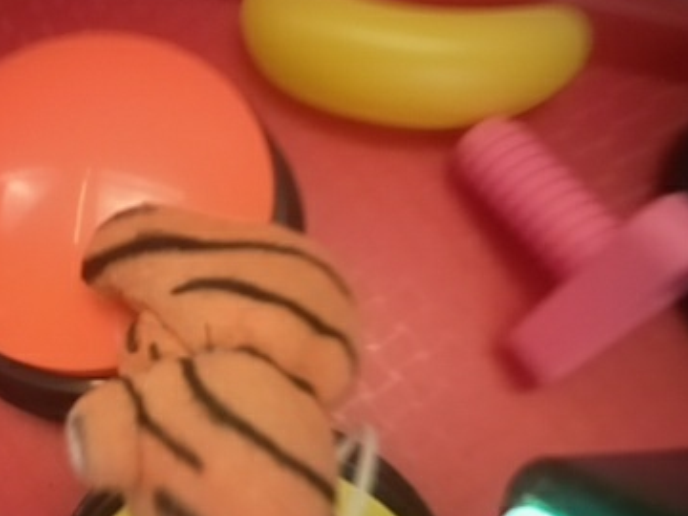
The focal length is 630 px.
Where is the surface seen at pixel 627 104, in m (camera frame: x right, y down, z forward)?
(0.077, -0.042, 0.182)

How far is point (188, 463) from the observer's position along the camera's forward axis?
0.070 metres

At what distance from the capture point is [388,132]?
0.168 m

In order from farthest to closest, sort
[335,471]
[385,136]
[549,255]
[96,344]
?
[385,136] > [549,255] > [96,344] > [335,471]

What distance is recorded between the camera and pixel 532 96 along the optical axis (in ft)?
0.526

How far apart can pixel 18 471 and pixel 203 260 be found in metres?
0.081

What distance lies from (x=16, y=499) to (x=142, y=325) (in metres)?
0.071

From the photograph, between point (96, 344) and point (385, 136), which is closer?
point (96, 344)

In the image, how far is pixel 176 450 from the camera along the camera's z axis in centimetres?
7.1

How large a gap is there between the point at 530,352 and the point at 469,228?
0.038 metres

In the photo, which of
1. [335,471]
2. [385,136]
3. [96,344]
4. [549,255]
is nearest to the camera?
[335,471]

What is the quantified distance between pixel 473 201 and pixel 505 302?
0.027 m

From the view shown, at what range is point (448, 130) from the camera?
6.71 inches

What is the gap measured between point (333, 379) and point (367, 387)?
6.0 centimetres

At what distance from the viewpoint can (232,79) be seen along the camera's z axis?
16.8cm

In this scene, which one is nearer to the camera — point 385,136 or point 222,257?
point 222,257

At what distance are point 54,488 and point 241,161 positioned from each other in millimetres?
83

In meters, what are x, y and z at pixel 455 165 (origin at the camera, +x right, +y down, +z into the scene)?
(0.028, -0.023, 0.167)

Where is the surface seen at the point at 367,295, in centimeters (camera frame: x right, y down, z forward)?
(0.6, 0.9, 15.2)

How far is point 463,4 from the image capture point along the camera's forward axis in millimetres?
170

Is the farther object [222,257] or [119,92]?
[119,92]

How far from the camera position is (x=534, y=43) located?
0.518 ft

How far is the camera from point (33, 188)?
113 millimetres
